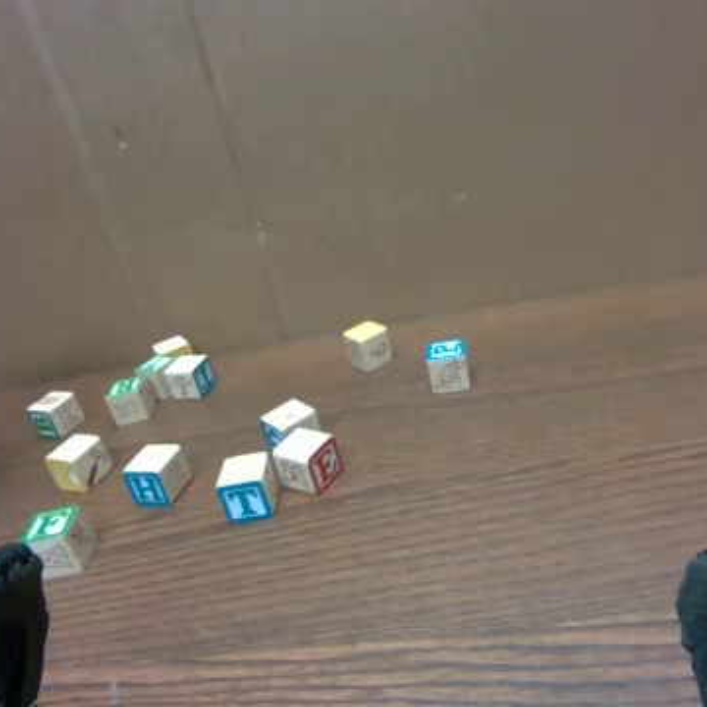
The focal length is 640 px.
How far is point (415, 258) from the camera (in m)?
0.612
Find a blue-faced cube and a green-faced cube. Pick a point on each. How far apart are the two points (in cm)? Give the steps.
Blue-faced cube: at (246, 480), depth ~ 39.4 cm
Green-faced cube: at (57, 537), depth ~ 38.4 cm
Offset in the image plane ~ 11.7 cm
Depth offset = 39.4 - 38.4 = 1.0 cm
Straight-line distance = sqrt(offset in the image plane**2 + depth offset**2) = sqrt(11.7**2 + 1.0**2) = 11.7 cm
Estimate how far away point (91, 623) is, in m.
0.354
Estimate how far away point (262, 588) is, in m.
0.351
